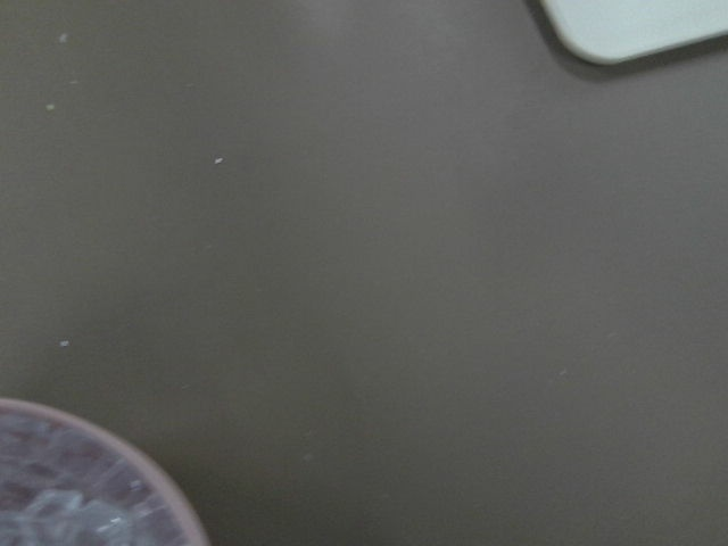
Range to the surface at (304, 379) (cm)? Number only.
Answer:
31.9
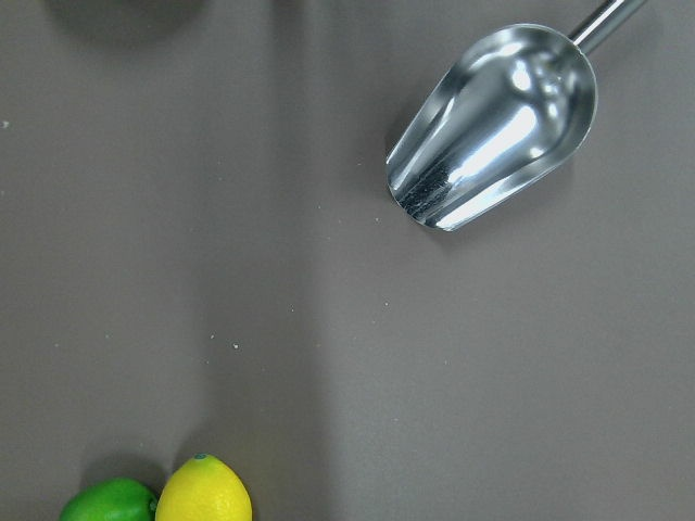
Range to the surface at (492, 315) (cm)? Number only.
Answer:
36.6
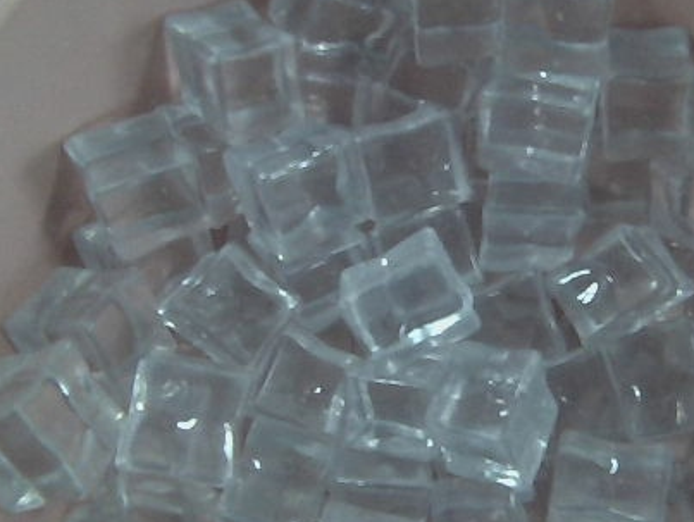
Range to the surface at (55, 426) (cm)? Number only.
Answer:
15.4
